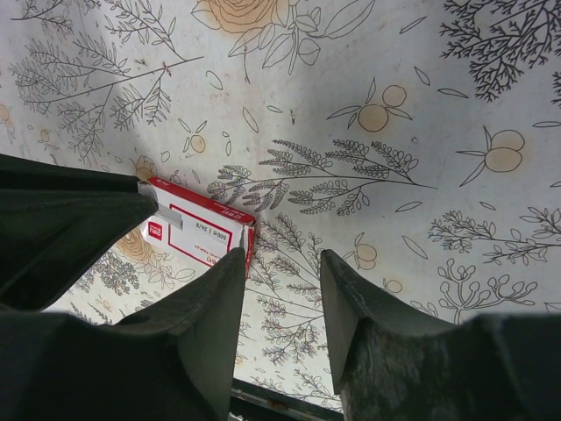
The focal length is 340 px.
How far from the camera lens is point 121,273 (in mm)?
256

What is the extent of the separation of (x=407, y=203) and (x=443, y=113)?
0.037 metres

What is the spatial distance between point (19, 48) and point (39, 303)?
0.513ft

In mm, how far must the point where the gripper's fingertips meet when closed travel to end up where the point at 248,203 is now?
40

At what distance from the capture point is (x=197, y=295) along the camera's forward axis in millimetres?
92

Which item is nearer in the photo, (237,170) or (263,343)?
(237,170)

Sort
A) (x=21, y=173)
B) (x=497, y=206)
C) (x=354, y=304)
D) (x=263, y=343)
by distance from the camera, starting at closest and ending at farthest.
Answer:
(x=354, y=304)
(x=497, y=206)
(x=21, y=173)
(x=263, y=343)

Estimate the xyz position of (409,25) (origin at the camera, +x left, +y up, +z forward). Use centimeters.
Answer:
(-4.3, 6.4, 11.5)

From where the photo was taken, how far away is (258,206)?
0.174 meters

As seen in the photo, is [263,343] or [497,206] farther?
[263,343]

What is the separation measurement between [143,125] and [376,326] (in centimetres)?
16.9

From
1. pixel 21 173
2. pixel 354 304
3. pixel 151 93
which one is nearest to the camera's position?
pixel 354 304

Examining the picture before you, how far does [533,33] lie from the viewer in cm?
10.2

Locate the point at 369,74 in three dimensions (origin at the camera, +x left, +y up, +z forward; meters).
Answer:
(-0.032, 0.052, 0.127)

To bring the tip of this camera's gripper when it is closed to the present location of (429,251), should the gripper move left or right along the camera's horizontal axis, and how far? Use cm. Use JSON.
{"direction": "right", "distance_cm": 6.2}

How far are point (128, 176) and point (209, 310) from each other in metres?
0.137

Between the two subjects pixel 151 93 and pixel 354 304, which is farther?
pixel 151 93

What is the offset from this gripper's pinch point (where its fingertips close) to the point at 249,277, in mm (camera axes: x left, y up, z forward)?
(19, -18, 48)

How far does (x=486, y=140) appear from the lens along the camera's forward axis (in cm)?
11.9

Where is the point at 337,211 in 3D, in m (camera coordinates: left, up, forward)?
(-0.024, 0.001, 0.155)

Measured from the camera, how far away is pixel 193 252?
0.629 feet

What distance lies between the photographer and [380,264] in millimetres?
156

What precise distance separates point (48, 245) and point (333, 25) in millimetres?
154

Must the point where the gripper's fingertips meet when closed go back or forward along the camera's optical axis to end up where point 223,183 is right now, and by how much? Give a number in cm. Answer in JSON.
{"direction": "forward", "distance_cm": 2.9}

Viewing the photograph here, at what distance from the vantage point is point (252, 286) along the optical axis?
19.8 centimetres

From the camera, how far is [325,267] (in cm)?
12.7

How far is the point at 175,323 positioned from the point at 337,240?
10.3 cm
